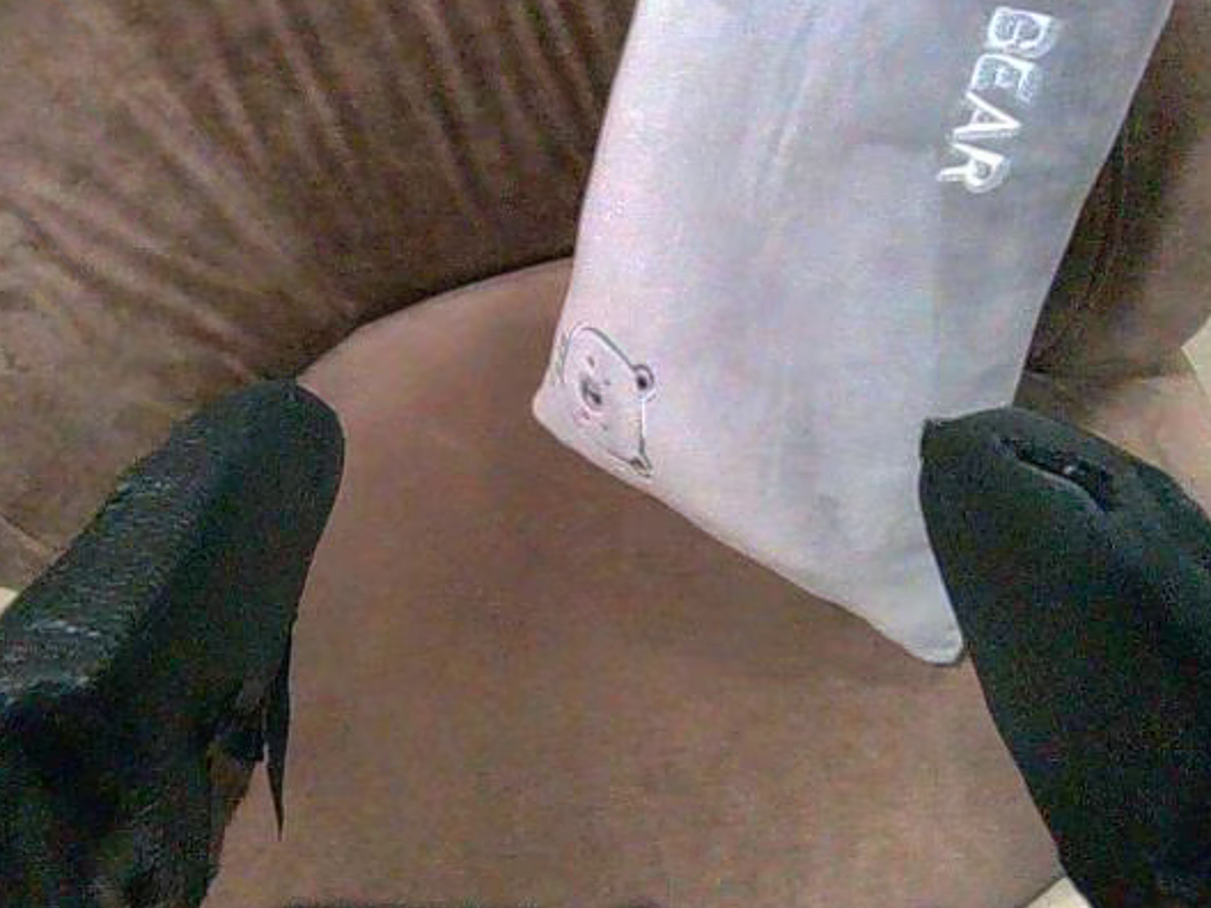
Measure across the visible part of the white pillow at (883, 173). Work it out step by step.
True span ≈ 21.1 cm
Edges: (615, 83), (1068, 235)
Apparent span = √((1068 − 615)² + (235 − 83)²) = 478 px
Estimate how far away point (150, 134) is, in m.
0.639
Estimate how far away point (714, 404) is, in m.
0.452
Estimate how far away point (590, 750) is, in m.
0.493
